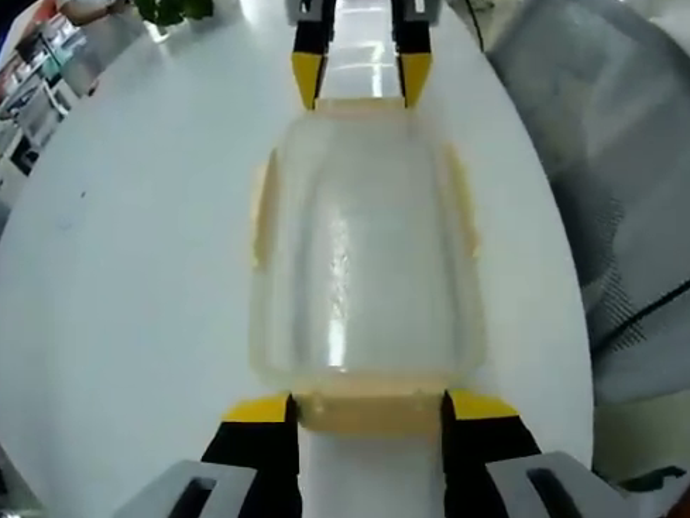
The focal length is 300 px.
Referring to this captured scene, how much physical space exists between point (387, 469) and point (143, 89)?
0.695 metres

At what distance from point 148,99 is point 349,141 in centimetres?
46.5

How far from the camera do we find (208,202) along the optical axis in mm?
254

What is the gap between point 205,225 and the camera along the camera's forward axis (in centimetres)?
24.3

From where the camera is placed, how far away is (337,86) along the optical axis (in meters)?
0.300

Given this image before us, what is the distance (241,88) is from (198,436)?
1.279 feet

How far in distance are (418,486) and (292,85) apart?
404mm

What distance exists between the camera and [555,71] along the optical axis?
0.216 meters

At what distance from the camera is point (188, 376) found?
0.190m

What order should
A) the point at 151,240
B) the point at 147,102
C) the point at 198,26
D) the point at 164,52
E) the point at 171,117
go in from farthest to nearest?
the point at 198,26 → the point at 164,52 → the point at 147,102 → the point at 171,117 → the point at 151,240

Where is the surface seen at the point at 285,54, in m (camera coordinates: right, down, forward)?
(-0.093, -0.299, 0.361)

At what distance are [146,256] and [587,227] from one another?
1.315 ft

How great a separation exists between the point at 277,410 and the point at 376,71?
35.3cm

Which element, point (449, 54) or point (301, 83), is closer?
point (301, 83)

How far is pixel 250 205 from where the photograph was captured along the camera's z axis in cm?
24.3

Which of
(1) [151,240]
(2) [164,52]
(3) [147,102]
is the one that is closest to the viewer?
(1) [151,240]

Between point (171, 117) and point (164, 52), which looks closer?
point (171, 117)

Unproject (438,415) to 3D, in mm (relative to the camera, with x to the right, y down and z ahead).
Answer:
(37, 65, 107)

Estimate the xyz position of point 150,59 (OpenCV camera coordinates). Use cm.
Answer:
(-52.3, -50.9, 52.6)

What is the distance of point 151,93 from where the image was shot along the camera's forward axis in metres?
0.404

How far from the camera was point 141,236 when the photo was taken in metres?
0.253

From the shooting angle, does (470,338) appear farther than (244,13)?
No

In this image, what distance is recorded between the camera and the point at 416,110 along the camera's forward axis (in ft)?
0.873
